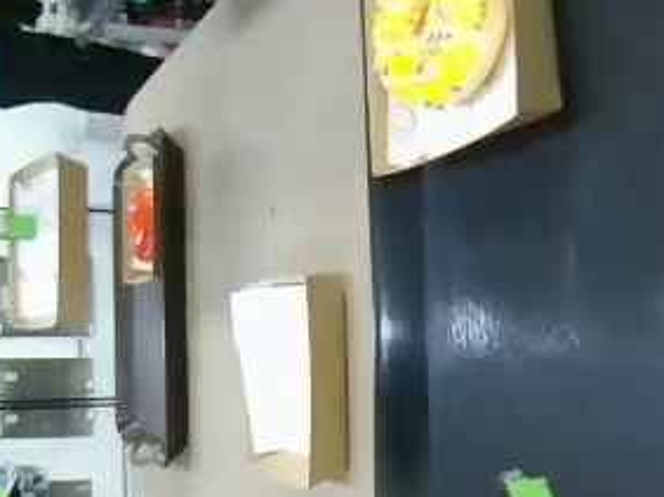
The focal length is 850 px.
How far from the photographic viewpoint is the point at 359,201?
0.555 m

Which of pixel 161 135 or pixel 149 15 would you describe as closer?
pixel 161 135

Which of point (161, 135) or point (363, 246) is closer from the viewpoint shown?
point (363, 246)

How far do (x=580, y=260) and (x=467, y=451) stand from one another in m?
0.127

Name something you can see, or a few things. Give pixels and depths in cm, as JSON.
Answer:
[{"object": "yellow donut", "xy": [441, 17], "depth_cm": 39.7}]

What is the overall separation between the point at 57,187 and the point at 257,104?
0.184 meters

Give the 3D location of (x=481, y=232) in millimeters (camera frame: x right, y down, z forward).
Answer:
(75, -8, 425)

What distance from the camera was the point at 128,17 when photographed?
2972 millimetres

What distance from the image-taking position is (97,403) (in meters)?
4.118

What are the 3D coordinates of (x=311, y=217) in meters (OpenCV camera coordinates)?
(-0.014, -0.022, 0.620)

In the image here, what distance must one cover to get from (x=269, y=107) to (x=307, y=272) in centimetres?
15.2

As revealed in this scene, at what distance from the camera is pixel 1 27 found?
8.618 ft

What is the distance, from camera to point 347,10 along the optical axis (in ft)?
1.859

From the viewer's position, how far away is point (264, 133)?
70.5cm

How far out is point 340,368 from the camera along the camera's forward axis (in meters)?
0.564

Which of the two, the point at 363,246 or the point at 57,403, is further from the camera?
the point at 57,403

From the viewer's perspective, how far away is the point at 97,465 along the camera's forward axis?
4093mm

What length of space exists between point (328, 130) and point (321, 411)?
0.193 metres
